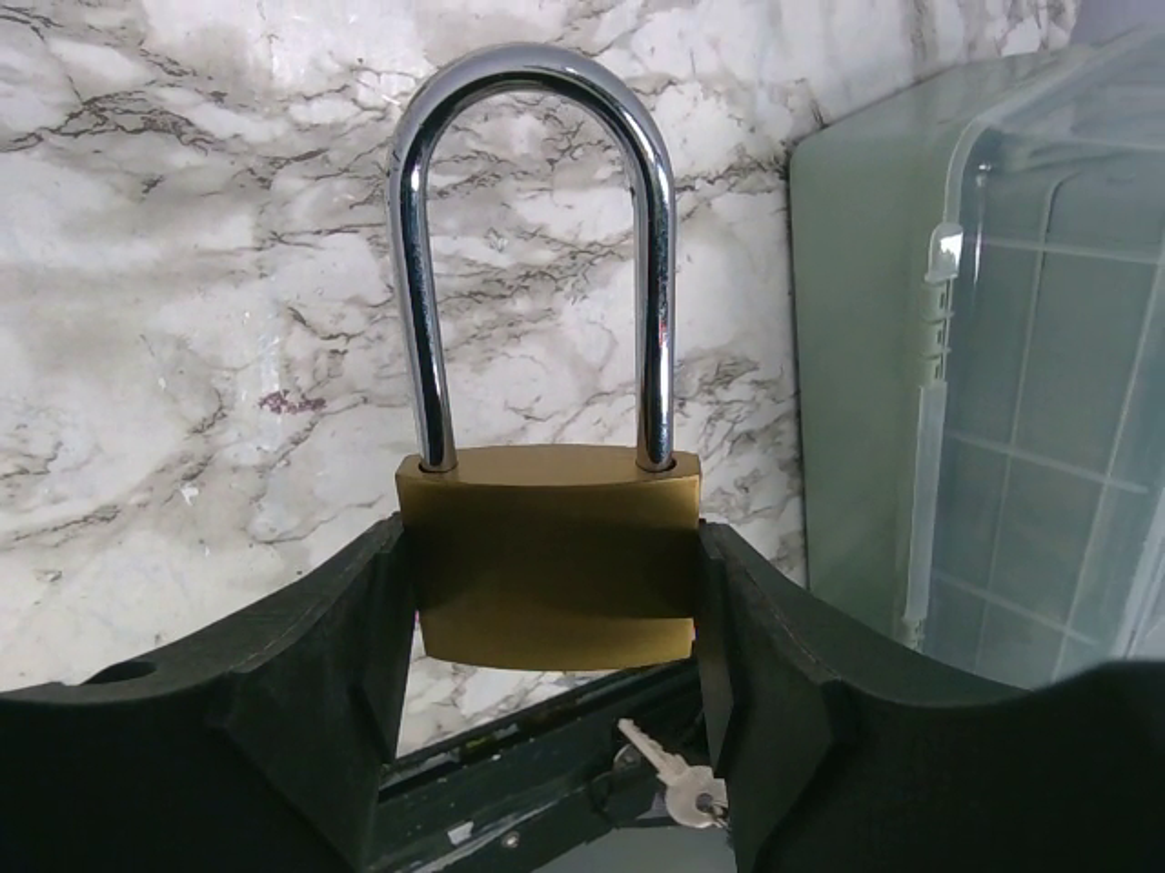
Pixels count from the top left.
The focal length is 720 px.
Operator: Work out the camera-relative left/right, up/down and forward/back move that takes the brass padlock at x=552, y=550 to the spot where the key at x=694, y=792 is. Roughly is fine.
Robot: 4 centimetres right, 9 centimetres down, 8 centimetres forward
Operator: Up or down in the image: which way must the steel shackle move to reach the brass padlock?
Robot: down
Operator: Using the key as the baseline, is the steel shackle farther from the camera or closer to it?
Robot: closer
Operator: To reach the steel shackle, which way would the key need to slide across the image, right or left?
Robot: left
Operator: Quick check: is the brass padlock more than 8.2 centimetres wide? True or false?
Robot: false
